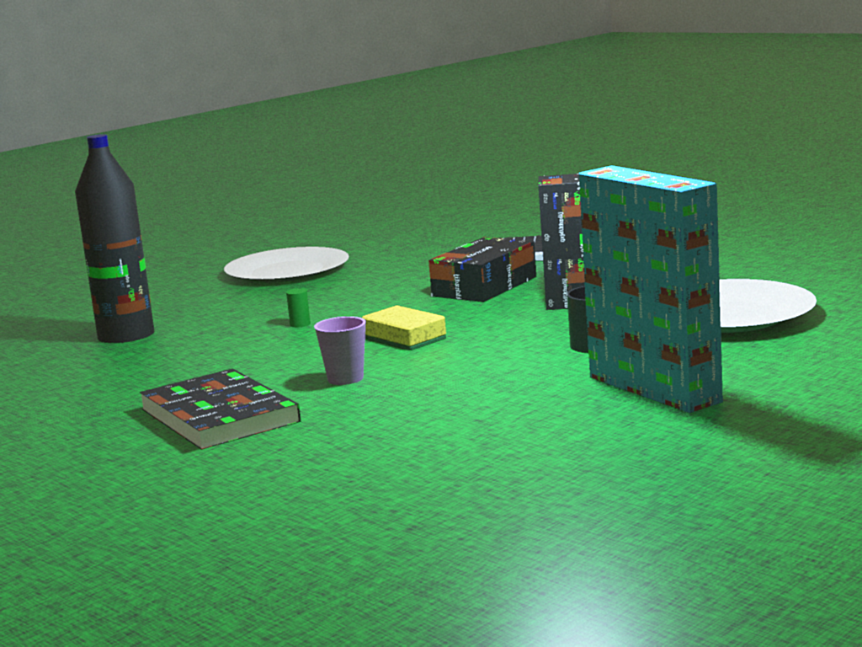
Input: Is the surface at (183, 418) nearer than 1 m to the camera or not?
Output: no
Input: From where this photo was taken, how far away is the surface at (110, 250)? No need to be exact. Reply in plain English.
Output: In camera coordinates, the surface at (110, 250) has a depth of 2.2 m.
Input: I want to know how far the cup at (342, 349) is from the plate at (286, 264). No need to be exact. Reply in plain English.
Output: The segment joining the cup at (342, 349) and the plate at (286, 264) has a length of 0.7 m.
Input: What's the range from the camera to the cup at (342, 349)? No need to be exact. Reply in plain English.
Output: The camera sees the cup at (342, 349) at a depth of 1.9 m.
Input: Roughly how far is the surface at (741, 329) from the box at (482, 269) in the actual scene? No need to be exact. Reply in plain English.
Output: The Euclidean distance from the surface at (741, 329) to the box at (482, 269) measures 0.4 m.
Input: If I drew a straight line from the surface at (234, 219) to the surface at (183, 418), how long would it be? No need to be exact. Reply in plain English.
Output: distance from the surface at (234, 219) to the surface at (183, 418) is roughly 1.3 m
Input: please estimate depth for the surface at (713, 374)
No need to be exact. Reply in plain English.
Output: The surface at (713, 374) has a depth from the camera of 1.7 m.
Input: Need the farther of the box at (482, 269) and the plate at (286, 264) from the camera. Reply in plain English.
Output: Between the plate at (286, 264) and the box at (482, 269), the one that lies farther from the camera is the plate.
